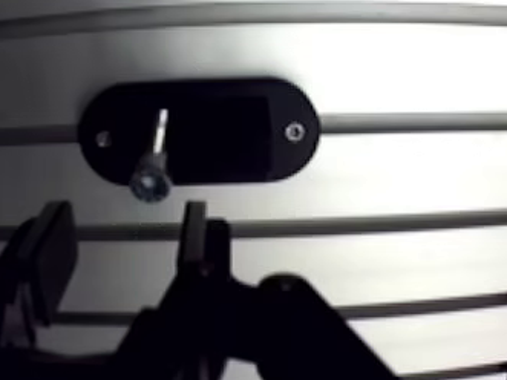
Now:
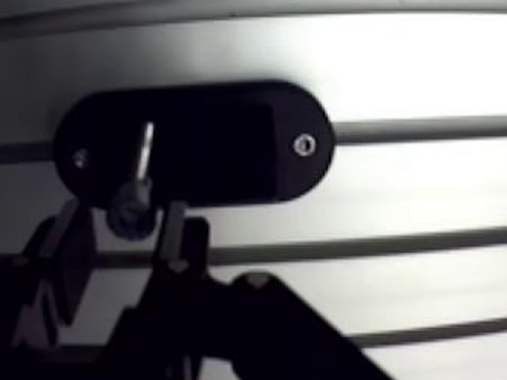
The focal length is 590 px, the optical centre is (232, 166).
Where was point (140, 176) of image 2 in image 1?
[156, 151]
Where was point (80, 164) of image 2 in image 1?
[102, 144]
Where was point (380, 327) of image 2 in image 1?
[357, 299]
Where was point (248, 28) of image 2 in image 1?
[248, 32]
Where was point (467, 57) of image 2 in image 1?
[435, 61]
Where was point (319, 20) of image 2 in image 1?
[308, 27]
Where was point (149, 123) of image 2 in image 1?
[163, 109]
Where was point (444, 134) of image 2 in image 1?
[415, 128]
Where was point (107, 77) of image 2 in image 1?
[127, 71]
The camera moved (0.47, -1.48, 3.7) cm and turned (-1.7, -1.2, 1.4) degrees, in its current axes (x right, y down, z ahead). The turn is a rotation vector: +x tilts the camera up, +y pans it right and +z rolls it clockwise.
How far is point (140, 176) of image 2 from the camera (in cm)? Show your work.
Match in image 1: (156, 151)
Lens distortion: small
With the camera's turn undone = (156, 151) rotated by (1.7, 1.2, -1.4) degrees = (168, 135)
Shift in y = 135 - 176 = -41 px
Pixels from centre = 135 - 166 = -31 px
Depth = (focal length * move down - pixels from centre * move ahead) / shift = (590 * (-1.48) - (-31) * 3.7) / (-41) = (-873.2 - (-114.7)) / (-41) = -758.5 / (-41) = 18.5 cm
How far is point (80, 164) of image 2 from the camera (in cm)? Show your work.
Match in image 1: (102, 144)
Lens distortion: small
With the camera's turn undone = (102, 144) rotated by (1.7, 1.2, -1.4) degrees = (114, 130)
Shift in x = 114 - 80 = 34 px
Pixels from centre = 114 - 232 = -118 px
Depth = (focal length * move right - pixels from centre * move ahead) / shift = (590 * 0.47 - (-118) * 3.7) / 34 = (277.3 - (-436.6)) / 34 = 713.9 / 34 = 21.0 cm
